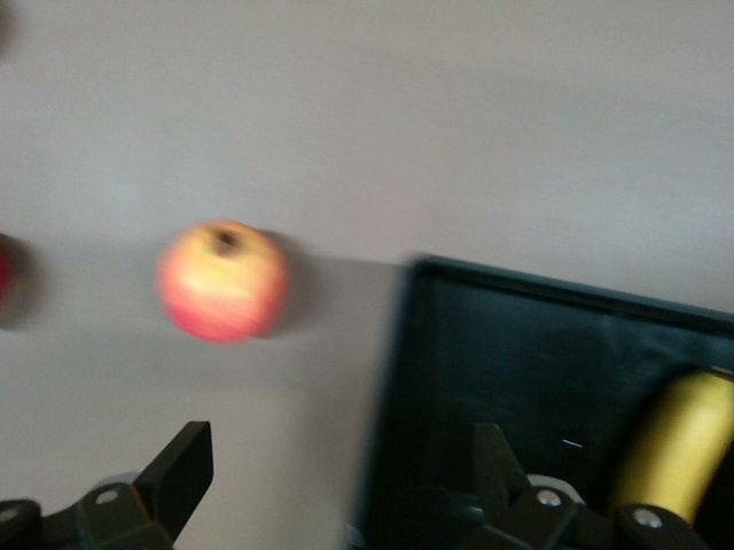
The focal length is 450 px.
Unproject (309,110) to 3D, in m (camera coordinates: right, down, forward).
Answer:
(-0.044, -0.122, 0.320)

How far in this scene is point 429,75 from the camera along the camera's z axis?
31.6cm

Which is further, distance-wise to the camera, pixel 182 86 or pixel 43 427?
pixel 43 427

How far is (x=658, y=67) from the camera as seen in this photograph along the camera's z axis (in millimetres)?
312

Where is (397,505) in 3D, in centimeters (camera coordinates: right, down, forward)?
(2.1, 17.4, 34.1)

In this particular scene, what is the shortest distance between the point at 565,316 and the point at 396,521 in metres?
0.203

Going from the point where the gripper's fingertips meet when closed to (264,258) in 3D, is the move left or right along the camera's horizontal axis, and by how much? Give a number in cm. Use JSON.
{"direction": "left", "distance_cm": 5.4}

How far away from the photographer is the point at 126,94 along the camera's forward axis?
0.321 meters

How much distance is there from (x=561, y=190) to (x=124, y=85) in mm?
327

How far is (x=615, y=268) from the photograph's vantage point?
32.3 cm

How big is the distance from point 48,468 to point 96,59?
315 millimetres

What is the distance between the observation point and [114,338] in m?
0.336

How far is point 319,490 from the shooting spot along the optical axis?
0.342 m

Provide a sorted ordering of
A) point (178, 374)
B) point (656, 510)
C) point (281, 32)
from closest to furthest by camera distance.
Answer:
1. point (656, 510)
2. point (281, 32)
3. point (178, 374)

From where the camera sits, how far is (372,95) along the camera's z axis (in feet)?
1.043

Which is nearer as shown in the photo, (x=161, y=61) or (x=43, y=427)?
(x=161, y=61)

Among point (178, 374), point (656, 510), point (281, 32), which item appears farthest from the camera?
point (178, 374)

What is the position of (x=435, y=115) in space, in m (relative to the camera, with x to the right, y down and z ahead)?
(0.046, -0.118, 0.318)

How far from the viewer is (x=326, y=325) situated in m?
0.332

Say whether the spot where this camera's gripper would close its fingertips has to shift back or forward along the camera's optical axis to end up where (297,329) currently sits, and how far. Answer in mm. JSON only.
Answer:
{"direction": "forward", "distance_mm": 168}

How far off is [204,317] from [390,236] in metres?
0.140

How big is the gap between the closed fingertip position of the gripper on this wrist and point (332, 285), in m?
0.176

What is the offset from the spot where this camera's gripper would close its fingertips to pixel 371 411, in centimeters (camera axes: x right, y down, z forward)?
(1.1, 3.8, 17.1)

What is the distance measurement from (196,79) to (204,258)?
149 mm

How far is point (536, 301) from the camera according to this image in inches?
12.83

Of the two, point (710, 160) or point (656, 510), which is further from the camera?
point (710, 160)

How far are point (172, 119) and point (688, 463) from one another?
1.409 ft
